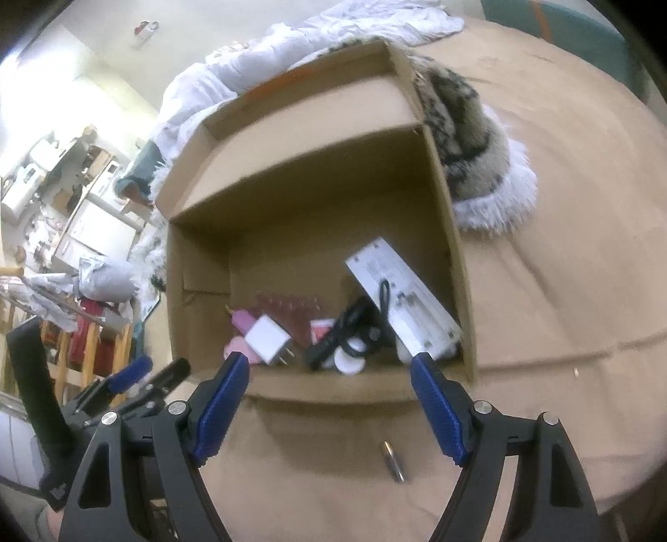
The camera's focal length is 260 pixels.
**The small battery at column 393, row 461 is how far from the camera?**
19.5 centimeters

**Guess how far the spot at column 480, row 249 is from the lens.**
23.8 centimeters

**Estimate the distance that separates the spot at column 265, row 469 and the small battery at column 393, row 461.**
15.1 centimeters

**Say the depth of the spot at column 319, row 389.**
18.8 centimeters

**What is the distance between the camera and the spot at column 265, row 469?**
23.9 centimeters

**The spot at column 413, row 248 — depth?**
24.5 centimeters

